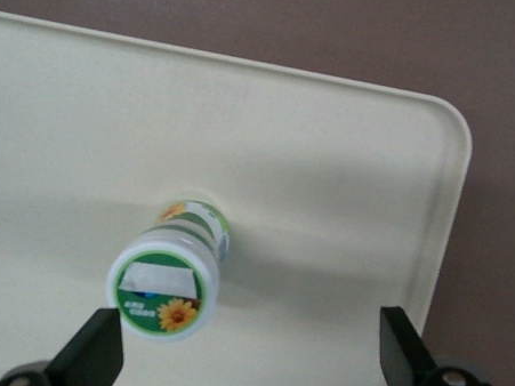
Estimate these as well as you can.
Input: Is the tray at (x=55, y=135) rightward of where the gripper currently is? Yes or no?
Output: no
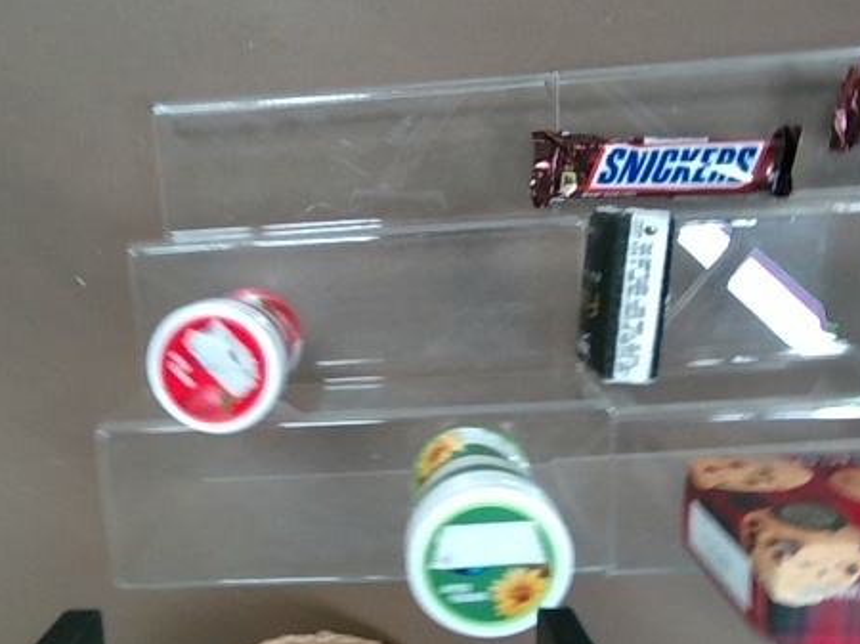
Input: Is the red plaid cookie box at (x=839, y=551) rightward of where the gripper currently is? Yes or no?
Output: yes
